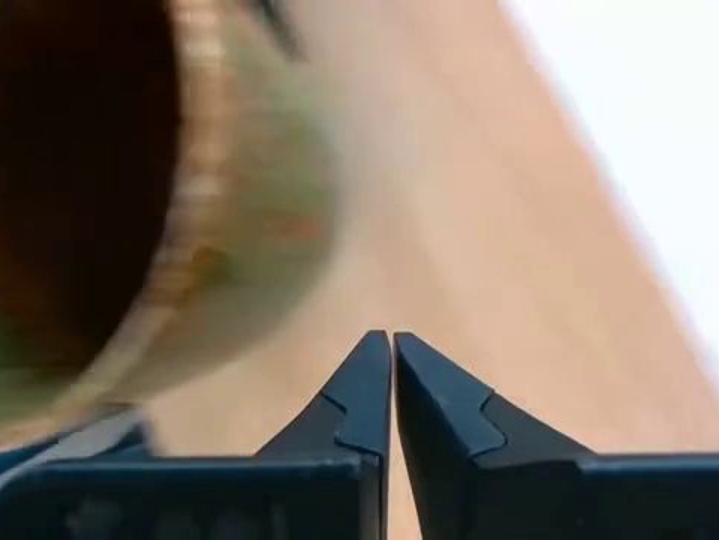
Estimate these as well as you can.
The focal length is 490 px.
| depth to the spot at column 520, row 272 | 163 millimetres |
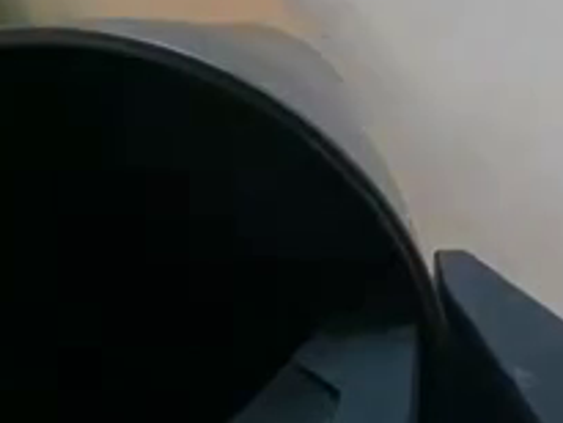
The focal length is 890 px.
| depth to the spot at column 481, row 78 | 429 millimetres |
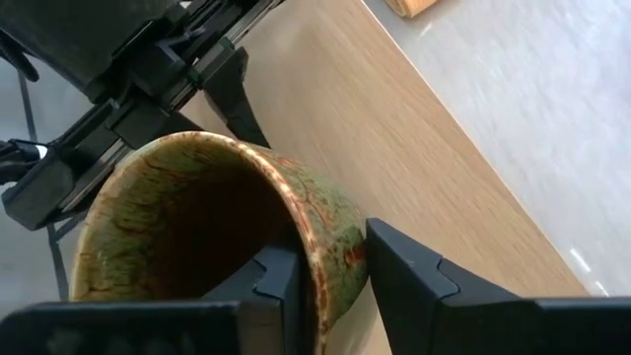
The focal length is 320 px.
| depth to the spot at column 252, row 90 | 246 millimetres |
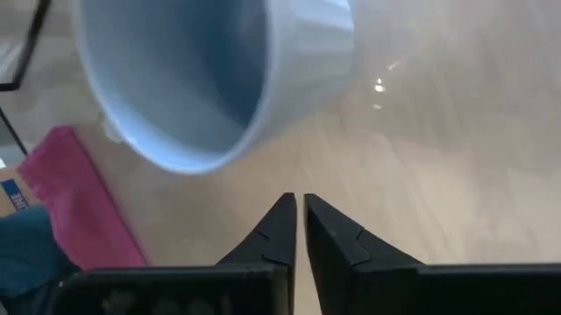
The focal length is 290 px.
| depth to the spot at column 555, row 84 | 116 millimetres |
